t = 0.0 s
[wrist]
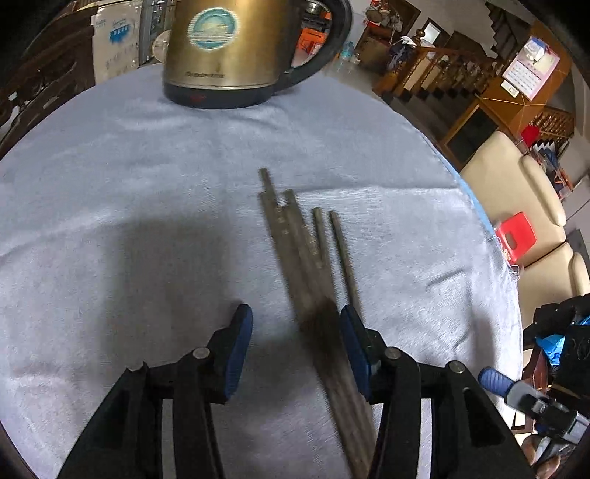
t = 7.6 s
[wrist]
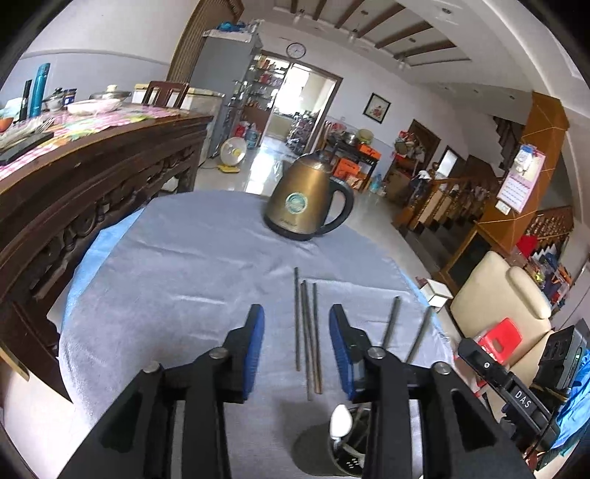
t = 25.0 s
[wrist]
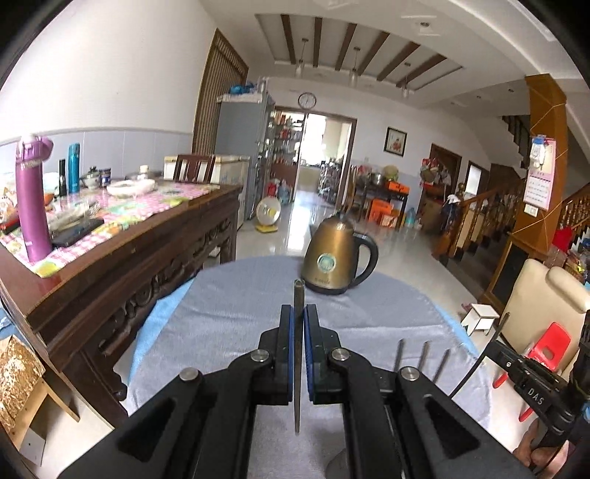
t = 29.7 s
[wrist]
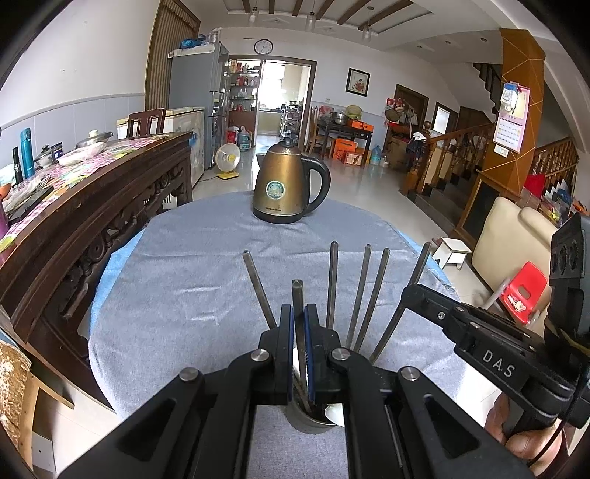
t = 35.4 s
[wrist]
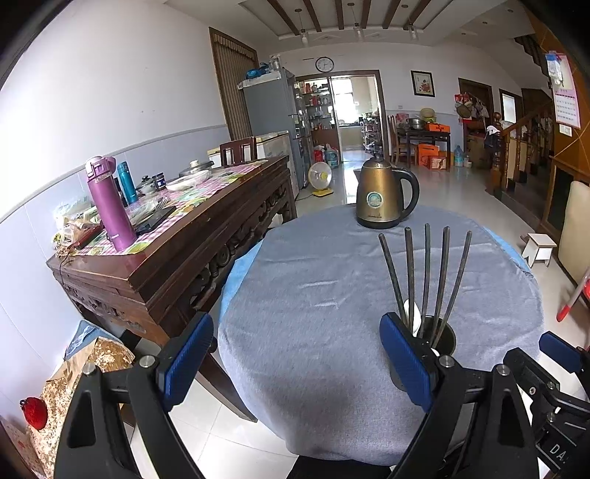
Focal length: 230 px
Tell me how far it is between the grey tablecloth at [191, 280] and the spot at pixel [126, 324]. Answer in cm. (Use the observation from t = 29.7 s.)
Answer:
16.5 centimeters
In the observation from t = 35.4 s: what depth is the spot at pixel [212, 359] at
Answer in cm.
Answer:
52.0 centimeters
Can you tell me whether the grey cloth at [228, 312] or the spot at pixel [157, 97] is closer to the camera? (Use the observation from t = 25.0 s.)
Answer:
the grey cloth at [228, 312]
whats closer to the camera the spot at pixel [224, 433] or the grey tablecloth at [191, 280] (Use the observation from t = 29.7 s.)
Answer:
the spot at pixel [224, 433]
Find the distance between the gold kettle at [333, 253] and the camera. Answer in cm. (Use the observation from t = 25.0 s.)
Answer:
62.7 centimeters
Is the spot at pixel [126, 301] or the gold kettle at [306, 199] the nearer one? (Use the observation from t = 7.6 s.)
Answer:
the spot at pixel [126, 301]
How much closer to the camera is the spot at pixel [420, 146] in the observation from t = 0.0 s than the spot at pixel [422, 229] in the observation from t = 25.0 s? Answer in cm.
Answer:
411.5 centimeters
